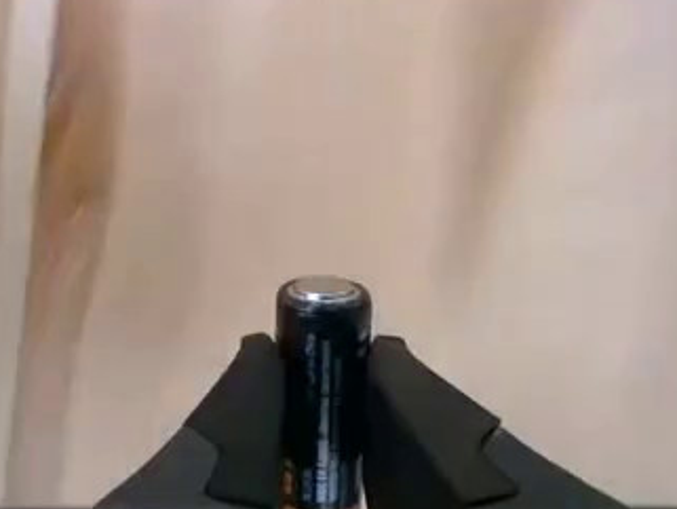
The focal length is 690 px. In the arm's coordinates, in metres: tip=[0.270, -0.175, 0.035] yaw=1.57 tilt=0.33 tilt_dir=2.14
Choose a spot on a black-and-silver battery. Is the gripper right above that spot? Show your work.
Black-and-silver battery: pixel (325, 309)
Where the gripper would land: (252, 302)
Offset right in the picture ≈ -0.005 m (as if seen from straight overhead; perspective puts the point's pixel right of the landing spot)
Offset up in the picture ≈ 0.014 m
Picture right, in the arm's axes = (cos(yaw), sin(yaw)) = (cos(1.57), sin(1.57)) = (0.001, 1.000)
Picture up, in the arm's axes = (-sin(yaw), cos(yaw)) = (-1.000, 0.001)
Move = offset right · picture right + offset up · picture up = -0.005 · (0.001, 1.000) + 0.014 · (-1.000, 0.001) = (-0.014, -0.005) m
Target = tip + move = (0.270, -0.175) + (-0.014, -0.005) = (0.256, -0.180) m
Distance to move = √((-0.014)² + (-0.005)²) = 0.015 m
Lined up (within 0.02 m)? 0.015 < 0.02, so yes
